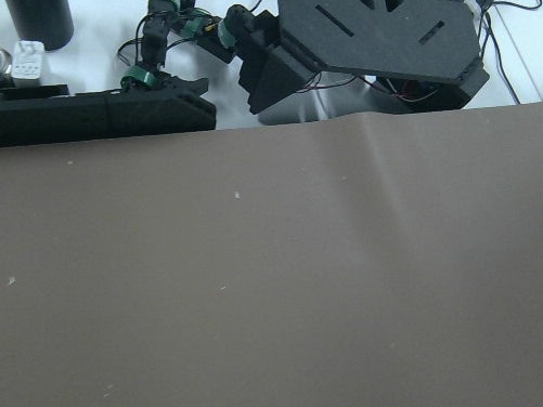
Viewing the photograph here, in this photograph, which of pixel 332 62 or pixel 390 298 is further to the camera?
pixel 332 62

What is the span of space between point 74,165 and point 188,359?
0.212 metres

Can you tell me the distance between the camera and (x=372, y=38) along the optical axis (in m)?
0.603

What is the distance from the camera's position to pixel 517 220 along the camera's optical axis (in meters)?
0.549

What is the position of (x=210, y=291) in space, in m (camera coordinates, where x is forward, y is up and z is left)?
(0.450, -0.080, 0.055)

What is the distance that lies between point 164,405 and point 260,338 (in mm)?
98

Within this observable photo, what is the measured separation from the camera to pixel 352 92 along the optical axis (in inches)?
28.15

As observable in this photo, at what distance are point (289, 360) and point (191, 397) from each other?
0.090 metres

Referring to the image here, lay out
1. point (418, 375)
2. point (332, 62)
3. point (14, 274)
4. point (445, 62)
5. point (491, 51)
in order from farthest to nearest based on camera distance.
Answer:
point (491, 51) > point (445, 62) > point (332, 62) > point (418, 375) > point (14, 274)

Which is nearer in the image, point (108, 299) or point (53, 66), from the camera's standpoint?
point (108, 299)

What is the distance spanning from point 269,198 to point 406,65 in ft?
0.802

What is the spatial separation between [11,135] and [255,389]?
1.066 ft

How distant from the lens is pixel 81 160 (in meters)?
0.475

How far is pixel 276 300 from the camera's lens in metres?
0.459

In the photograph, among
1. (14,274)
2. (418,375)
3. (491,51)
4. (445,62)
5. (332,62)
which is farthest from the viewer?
(491,51)

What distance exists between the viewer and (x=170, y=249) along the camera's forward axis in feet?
1.501

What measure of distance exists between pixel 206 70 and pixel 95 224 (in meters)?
0.326

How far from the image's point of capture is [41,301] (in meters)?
0.416

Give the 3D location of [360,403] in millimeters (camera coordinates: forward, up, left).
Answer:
(438, -173, -77)

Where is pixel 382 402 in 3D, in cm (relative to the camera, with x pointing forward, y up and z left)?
(44.3, -17.4, -9.6)

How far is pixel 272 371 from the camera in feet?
1.422

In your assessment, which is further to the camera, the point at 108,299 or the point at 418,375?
the point at 418,375

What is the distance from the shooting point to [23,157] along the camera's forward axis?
0.464 meters
